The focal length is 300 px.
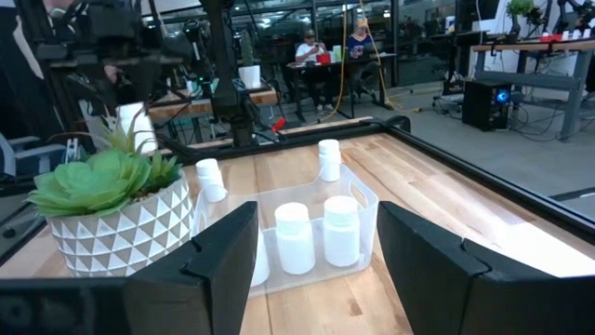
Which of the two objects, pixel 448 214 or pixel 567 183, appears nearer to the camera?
pixel 448 214

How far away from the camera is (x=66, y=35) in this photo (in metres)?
0.404

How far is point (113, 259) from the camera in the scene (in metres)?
0.277

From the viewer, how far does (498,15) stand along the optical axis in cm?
346.8

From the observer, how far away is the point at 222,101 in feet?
2.259

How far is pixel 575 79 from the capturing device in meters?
2.589

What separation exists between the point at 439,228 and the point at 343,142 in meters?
0.698

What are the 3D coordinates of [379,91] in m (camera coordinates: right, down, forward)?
(1.293, -1.163, 4.684)

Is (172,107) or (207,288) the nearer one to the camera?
(207,288)

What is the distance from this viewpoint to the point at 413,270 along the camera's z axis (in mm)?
80

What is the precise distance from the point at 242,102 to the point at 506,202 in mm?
550

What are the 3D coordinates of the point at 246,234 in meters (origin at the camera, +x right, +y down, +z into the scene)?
(-0.015, 0.020, 0.090)

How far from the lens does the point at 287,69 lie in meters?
4.370

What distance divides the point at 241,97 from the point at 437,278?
680 millimetres

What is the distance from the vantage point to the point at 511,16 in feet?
10.296

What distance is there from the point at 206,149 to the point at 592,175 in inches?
111.34

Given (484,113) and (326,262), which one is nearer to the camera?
(326,262)
